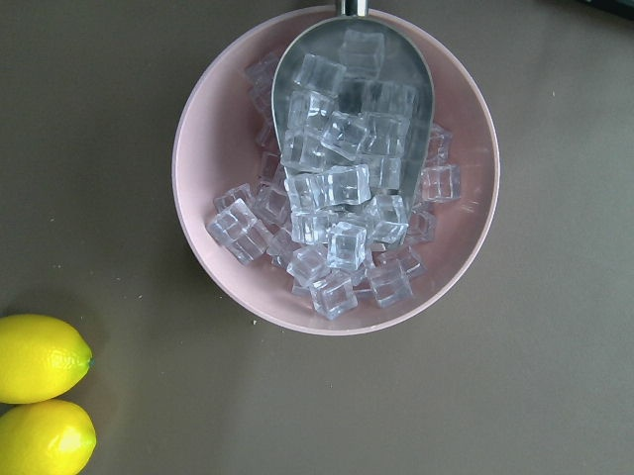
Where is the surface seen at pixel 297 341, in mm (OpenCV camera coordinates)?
(-17, 89, 386)

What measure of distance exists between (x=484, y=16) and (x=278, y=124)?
0.203 meters

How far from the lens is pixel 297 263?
0.304 m

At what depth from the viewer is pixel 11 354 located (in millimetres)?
332

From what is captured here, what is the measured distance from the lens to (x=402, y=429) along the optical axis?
0.388m

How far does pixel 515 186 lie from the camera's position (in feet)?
1.218

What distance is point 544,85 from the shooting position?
1.200 ft

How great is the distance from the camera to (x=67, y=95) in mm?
378

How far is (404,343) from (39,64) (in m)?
0.382

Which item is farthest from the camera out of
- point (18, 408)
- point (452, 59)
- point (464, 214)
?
point (18, 408)

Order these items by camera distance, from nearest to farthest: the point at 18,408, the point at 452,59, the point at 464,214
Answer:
the point at 452,59 → the point at 464,214 → the point at 18,408

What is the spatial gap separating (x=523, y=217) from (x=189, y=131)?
0.267 m

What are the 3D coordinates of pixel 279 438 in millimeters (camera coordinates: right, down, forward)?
(-33, 173, 391)

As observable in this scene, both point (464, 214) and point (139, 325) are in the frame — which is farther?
point (139, 325)

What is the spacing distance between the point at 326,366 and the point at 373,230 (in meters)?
0.155

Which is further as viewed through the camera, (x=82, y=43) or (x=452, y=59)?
(x=82, y=43)

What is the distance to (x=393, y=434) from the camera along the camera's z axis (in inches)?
15.28

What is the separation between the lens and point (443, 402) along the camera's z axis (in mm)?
385

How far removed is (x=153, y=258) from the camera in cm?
38.5

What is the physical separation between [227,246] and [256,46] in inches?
5.24

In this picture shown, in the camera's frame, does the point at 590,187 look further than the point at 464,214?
Yes

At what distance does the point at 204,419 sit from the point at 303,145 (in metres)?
0.253

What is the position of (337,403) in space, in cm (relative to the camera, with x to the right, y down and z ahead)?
(1.6, 14.2, 38.8)
